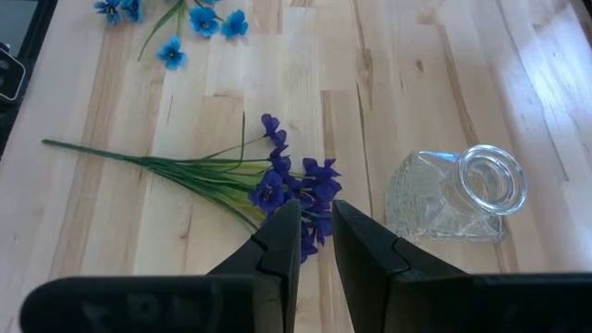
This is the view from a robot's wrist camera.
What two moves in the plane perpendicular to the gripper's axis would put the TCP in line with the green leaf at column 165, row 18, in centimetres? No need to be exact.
17 centimetres to the left; 10 centimetres up.
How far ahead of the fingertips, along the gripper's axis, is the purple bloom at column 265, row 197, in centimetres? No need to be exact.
12 centimetres.
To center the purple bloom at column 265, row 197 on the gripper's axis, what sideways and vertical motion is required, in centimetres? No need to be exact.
3 centimetres to the left; 5 centimetres down.
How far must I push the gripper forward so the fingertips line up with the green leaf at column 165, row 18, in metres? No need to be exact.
0.30 metres.
